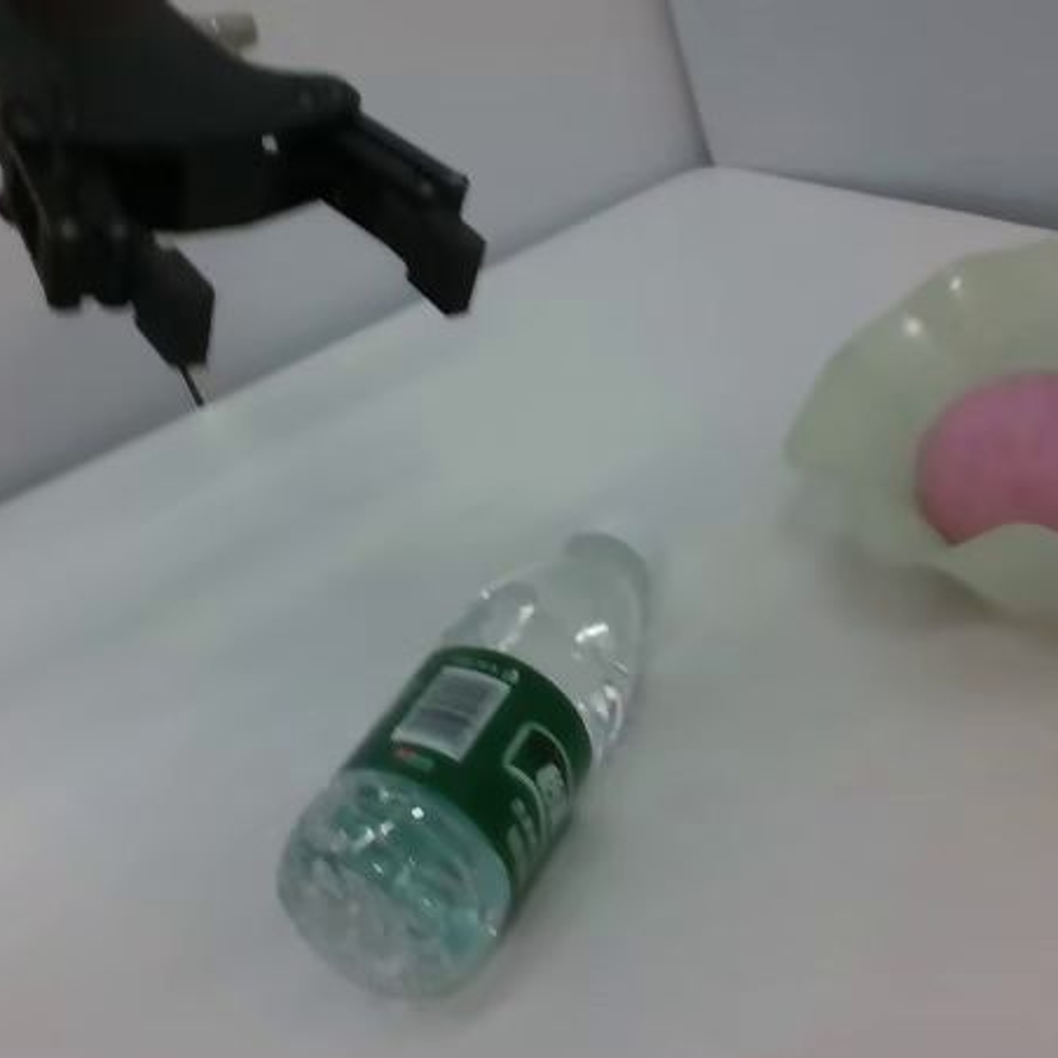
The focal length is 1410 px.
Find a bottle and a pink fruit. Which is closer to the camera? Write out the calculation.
Bottle: pixel (410, 864), depth ~ 35.0 cm
Pink fruit: pixel (1035, 445), depth ~ 40.1 cm
Depths: 35.0 < 40.1
Closer to the camera: bottle
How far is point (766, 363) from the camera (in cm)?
62.4
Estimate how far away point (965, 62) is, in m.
0.649
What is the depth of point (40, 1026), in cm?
42.2
